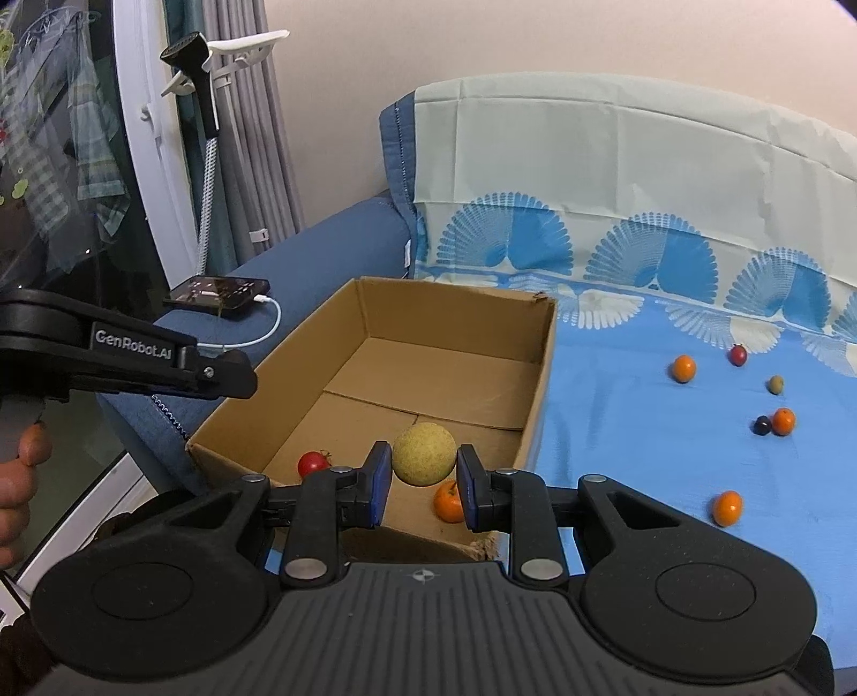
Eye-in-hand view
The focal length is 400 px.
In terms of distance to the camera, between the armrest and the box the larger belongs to the armrest.
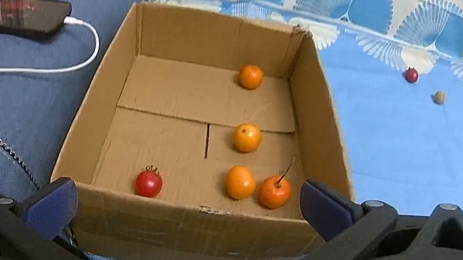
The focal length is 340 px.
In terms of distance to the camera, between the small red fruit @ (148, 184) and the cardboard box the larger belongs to the cardboard box.
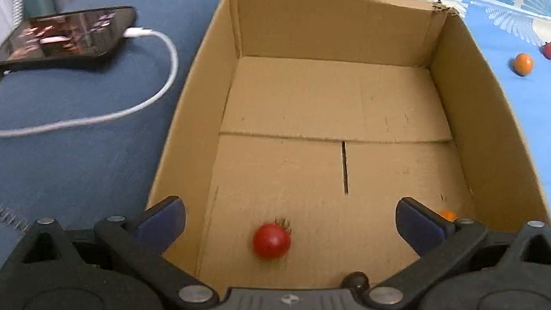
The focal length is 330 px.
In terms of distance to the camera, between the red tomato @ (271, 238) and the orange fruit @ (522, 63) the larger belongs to the orange fruit.
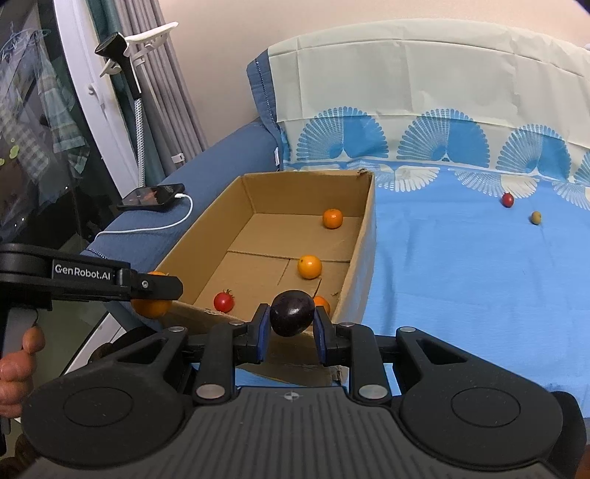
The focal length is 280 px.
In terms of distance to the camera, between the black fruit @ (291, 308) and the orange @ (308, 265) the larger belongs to the orange.
